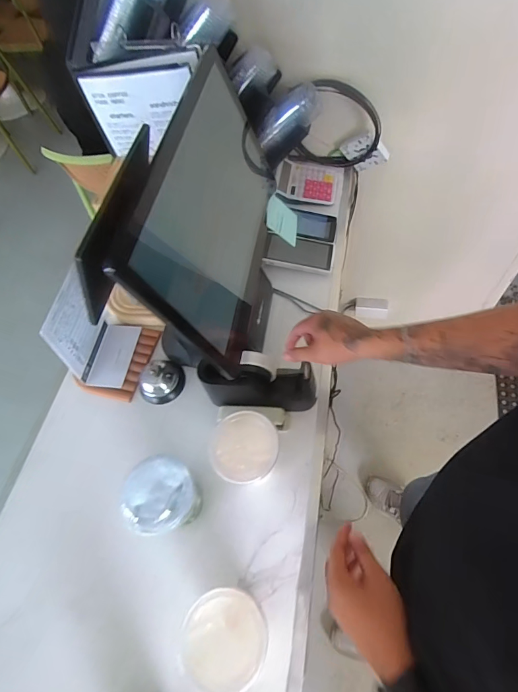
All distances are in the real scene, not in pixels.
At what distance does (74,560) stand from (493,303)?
1.398m

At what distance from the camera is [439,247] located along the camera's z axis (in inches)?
48.37

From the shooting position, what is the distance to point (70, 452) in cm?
69.8

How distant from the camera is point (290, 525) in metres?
0.601

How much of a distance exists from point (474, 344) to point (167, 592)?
0.540 meters

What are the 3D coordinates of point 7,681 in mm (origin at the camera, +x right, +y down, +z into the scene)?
(-321, 428, 561)

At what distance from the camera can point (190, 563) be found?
60.8cm

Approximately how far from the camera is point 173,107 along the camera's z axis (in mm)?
665

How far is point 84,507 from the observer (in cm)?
65.1

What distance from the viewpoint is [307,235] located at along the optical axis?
812 mm

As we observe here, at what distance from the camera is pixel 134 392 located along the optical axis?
0.730 metres

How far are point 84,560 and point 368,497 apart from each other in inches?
39.46

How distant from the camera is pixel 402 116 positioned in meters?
0.859

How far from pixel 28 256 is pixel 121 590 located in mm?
2191

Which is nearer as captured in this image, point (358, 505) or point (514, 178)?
point (514, 178)

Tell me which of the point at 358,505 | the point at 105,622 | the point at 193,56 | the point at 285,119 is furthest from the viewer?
the point at 358,505

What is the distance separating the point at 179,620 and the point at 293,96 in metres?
0.909

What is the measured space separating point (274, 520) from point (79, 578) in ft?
0.949

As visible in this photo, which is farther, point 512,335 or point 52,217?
point 52,217

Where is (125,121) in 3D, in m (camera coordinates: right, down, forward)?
(-0.244, -0.414, 0.705)

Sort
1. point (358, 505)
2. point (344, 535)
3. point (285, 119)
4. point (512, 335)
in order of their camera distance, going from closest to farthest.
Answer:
point (512, 335), point (344, 535), point (285, 119), point (358, 505)

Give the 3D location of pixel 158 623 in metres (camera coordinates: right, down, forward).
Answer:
(-0.135, 0.378, 0.578)
